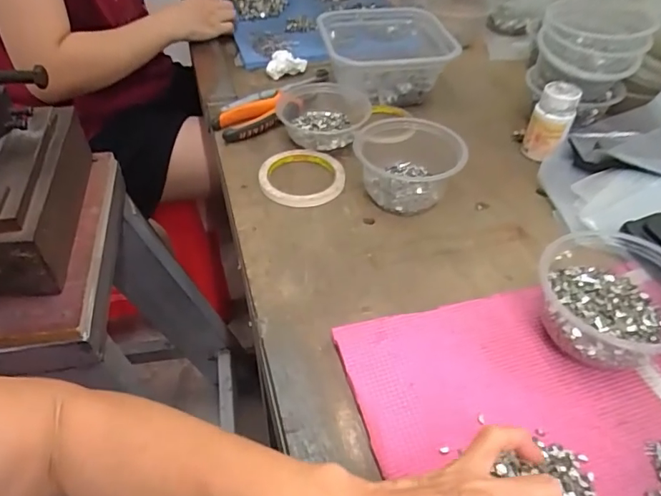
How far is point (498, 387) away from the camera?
0.387m

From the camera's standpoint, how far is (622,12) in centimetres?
59.5

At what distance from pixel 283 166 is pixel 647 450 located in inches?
17.27

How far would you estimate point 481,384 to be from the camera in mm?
387

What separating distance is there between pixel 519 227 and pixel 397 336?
0.694 feet

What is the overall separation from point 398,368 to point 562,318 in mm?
132

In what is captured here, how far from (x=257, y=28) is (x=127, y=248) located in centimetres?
42.1

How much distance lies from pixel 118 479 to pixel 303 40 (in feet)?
2.362

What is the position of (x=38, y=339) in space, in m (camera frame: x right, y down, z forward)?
(-0.279, 0.088, 0.464)

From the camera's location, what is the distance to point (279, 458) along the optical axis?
0.934 ft

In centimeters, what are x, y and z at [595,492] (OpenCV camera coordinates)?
(17.3, 16.0, 33.0)

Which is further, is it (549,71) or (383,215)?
(549,71)

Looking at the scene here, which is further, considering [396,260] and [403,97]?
[403,97]

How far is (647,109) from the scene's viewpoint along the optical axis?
23.81 inches

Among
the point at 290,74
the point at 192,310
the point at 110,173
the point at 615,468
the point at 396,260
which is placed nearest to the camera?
the point at 615,468

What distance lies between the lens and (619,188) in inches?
22.09

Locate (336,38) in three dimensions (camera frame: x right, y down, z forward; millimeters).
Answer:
(8, -318, 765)

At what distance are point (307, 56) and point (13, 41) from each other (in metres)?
0.417

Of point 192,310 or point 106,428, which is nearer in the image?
point 106,428

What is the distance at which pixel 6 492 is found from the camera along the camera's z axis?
0.917ft

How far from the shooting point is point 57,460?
295 millimetres

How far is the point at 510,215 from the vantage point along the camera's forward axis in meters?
0.548

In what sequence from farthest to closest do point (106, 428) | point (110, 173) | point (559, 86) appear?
point (110, 173) > point (559, 86) > point (106, 428)
